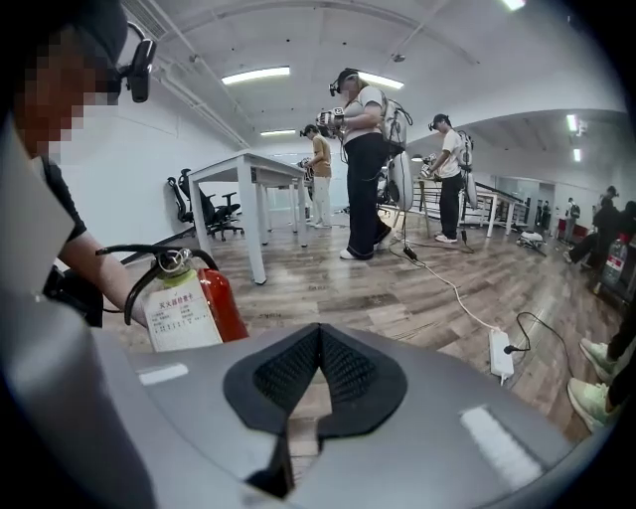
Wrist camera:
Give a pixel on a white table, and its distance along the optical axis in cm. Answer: 247,170, 67.2 cm
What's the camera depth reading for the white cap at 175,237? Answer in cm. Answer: Not in frame
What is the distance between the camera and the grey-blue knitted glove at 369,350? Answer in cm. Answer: No grey-blue knitted glove in this image
